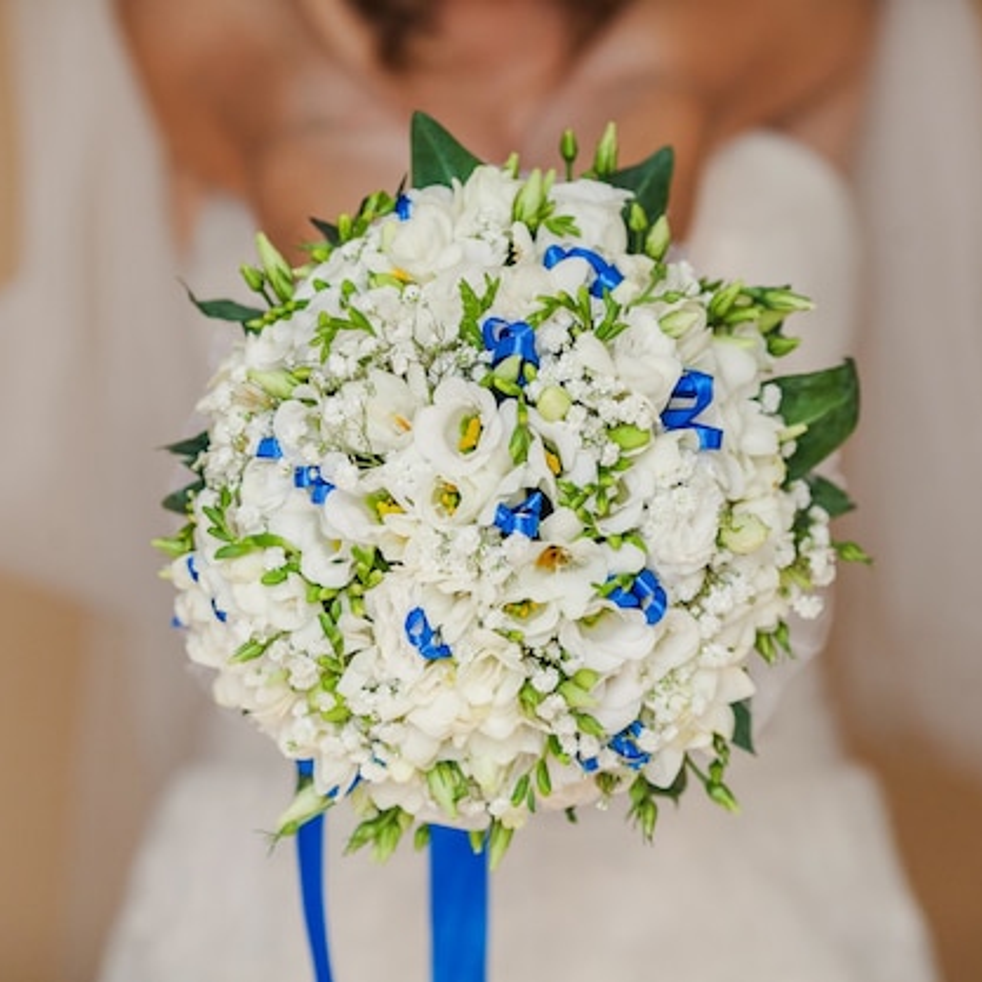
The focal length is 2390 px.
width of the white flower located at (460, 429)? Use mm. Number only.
32
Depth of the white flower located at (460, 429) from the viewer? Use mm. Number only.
804
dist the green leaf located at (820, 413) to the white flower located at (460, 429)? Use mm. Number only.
165
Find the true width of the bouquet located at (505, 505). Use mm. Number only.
262
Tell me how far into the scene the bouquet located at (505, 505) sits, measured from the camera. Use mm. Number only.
795
